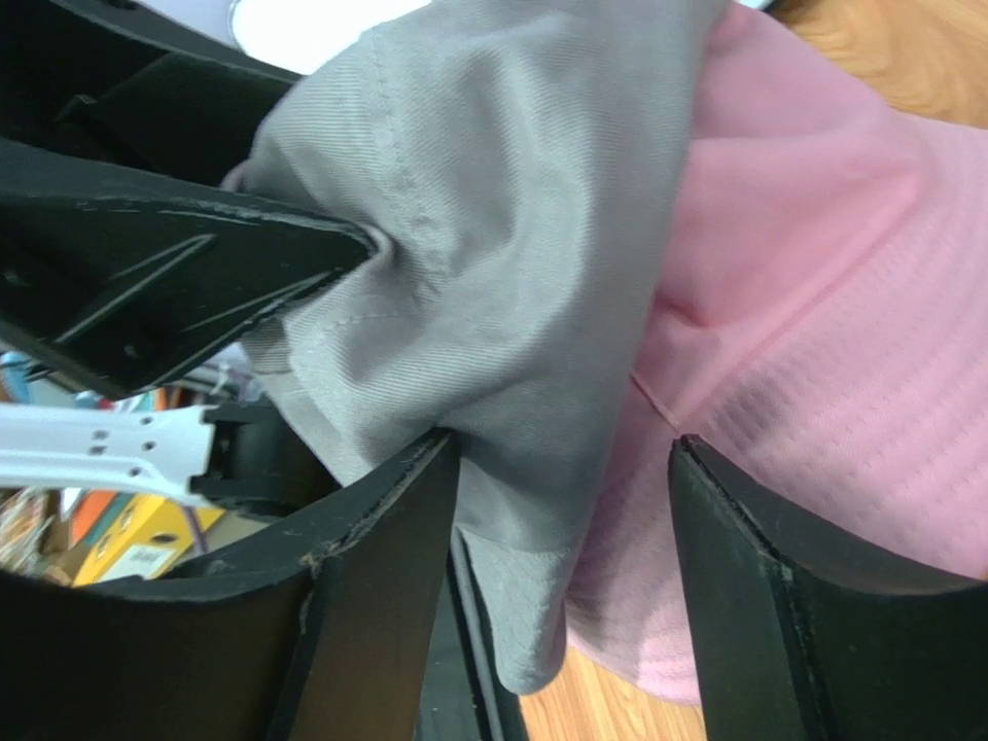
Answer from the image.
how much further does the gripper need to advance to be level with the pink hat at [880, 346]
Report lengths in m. 0.017 m
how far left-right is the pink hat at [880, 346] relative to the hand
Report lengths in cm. right by 7.4 cm
